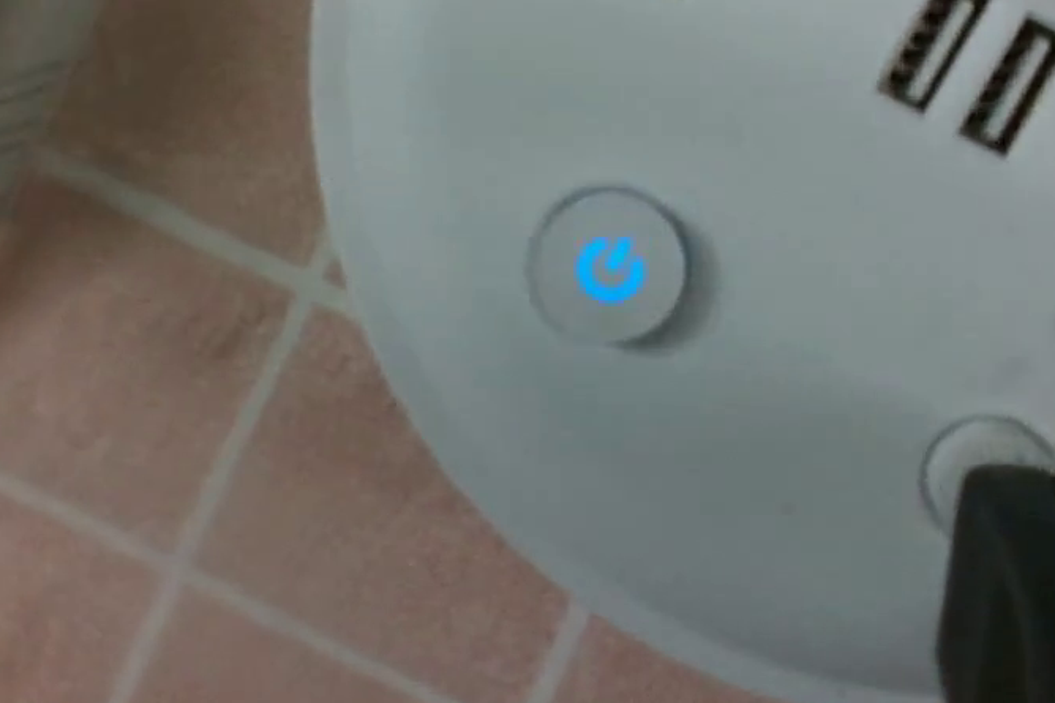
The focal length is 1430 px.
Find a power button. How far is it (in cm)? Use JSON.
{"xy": [605, 266], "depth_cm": 15.0}
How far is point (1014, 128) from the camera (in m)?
0.147
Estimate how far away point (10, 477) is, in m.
0.189
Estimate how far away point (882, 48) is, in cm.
14.8
